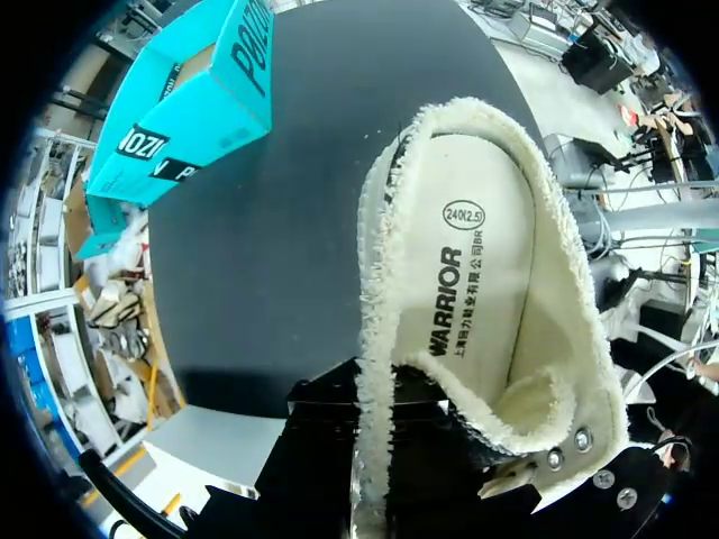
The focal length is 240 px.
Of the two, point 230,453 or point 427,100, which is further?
point 427,100

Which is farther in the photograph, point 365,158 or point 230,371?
point 230,371

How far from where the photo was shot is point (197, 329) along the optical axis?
293 millimetres

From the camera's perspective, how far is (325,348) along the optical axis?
0.928ft

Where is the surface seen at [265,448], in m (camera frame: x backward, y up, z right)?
(-0.221, -0.216, -0.127)

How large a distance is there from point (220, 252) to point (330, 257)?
0.16 m

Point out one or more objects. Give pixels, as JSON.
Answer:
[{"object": "cream insole", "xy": [483, 280]}]

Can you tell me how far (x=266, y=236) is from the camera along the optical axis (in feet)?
0.91

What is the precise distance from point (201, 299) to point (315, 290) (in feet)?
0.60

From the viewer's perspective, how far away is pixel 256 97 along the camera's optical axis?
214 mm

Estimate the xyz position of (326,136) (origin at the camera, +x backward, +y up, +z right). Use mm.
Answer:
(-264, 180, -52)

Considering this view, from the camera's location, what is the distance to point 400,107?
10.05 inches

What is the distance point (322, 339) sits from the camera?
28.2 centimetres

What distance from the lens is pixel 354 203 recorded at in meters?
0.27

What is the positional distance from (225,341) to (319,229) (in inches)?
8.34

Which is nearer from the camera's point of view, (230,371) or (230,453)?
(230,453)

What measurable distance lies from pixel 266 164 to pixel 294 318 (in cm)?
20.5

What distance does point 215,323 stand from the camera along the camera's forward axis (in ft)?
0.95
